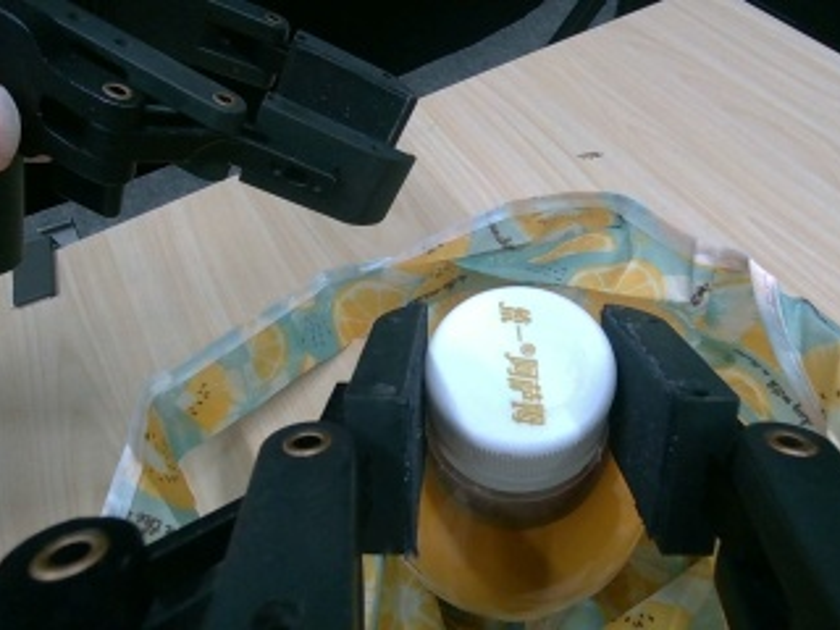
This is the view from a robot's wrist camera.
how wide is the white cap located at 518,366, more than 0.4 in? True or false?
True
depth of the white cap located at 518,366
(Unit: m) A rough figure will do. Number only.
0.07
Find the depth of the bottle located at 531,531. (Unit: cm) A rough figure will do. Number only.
8
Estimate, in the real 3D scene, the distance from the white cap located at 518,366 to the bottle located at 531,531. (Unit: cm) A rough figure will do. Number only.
3
